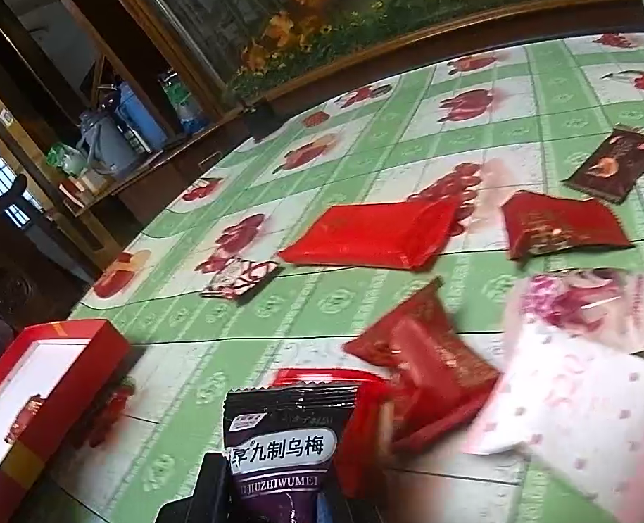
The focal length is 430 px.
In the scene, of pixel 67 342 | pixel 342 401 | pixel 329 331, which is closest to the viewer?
pixel 342 401

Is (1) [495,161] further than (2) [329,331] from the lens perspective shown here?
Yes

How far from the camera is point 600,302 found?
0.132m

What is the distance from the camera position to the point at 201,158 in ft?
5.348

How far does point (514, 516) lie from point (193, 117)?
1756 mm

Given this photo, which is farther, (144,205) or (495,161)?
(144,205)

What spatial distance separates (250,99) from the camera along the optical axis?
153.2cm

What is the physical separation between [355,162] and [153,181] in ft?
4.810

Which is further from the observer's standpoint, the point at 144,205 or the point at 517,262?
the point at 144,205

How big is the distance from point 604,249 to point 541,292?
0.063 metres

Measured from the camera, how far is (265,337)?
25.4 centimetres

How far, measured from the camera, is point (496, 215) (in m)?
0.244

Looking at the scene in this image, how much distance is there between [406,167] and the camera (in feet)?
1.163

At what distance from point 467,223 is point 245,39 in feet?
4.750

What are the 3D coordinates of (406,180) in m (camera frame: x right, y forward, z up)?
(0.067, 0.336, 0.065)

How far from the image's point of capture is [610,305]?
0.432 feet

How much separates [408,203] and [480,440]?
17.8cm

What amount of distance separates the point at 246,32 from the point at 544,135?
4.525 feet

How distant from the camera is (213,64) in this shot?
1.528 m

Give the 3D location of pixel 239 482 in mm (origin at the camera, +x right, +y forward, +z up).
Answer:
(-20, 96, -54)

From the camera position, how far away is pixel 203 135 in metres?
1.562

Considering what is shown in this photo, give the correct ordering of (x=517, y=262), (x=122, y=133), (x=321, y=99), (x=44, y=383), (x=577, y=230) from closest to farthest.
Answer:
1. (x=577, y=230)
2. (x=517, y=262)
3. (x=44, y=383)
4. (x=321, y=99)
5. (x=122, y=133)

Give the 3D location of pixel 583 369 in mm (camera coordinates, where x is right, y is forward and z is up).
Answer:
(85, 118, -29)
